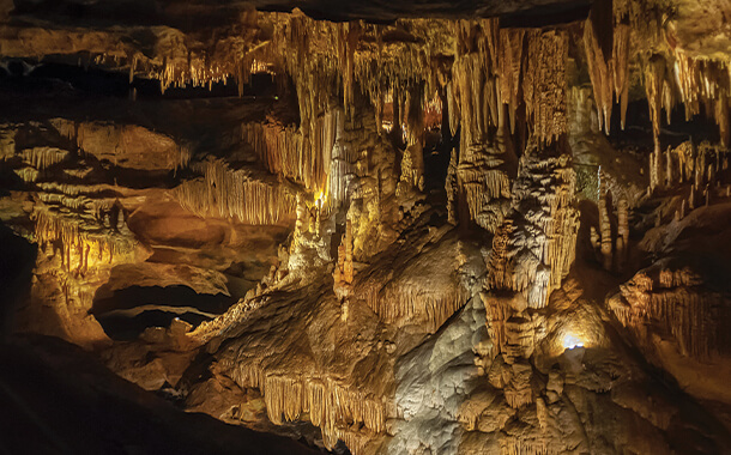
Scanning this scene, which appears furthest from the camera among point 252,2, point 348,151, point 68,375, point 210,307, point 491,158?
point 210,307

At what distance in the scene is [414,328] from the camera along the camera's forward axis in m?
10.6

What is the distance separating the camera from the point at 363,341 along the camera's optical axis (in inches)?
432

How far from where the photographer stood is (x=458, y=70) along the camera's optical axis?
10656 mm

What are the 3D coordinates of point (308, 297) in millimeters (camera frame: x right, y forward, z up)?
(-1062, 12328, -1308)

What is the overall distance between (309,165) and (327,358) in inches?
176

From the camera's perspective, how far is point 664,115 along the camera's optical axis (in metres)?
15.2

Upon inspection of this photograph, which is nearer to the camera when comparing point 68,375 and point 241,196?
point 68,375

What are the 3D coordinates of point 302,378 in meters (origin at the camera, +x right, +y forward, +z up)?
(-1.06, 11.16, -2.56)

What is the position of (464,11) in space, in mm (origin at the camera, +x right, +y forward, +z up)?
(1292, 8633, 2827)

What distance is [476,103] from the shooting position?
1085cm

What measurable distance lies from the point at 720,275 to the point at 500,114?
167 inches

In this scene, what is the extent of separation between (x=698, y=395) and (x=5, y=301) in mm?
9512

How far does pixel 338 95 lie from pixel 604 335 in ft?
23.3

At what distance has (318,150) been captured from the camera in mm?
13531

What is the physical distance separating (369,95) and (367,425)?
623 centimetres

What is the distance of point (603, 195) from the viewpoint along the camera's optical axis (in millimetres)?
9781

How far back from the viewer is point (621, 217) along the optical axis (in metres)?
9.57

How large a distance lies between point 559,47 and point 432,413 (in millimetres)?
5653

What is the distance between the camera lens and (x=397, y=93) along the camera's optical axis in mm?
12273

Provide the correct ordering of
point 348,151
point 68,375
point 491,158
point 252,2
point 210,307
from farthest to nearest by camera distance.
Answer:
point 210,307 > point 348,151 > point 491,158 > point 252,2 > point 68,375

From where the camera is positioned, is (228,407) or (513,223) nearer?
(513,223)

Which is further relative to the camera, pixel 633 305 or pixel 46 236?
pixel 46 236
